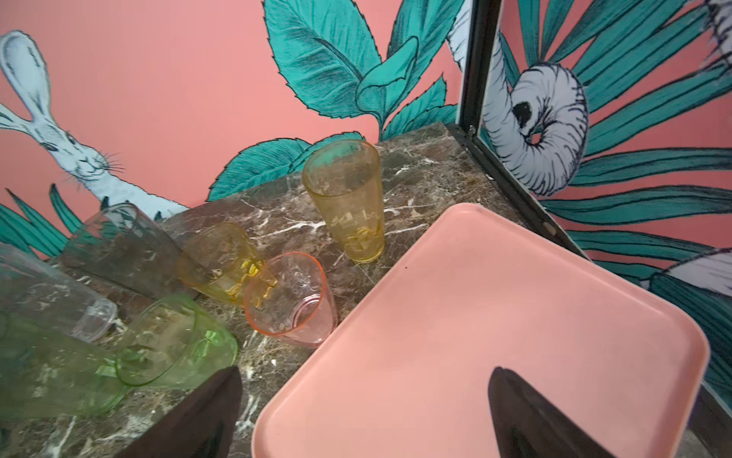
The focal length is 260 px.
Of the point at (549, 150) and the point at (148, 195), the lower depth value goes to the point at (549, 150).
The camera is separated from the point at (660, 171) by 24.4 cm.
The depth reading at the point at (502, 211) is 36.6 cm.
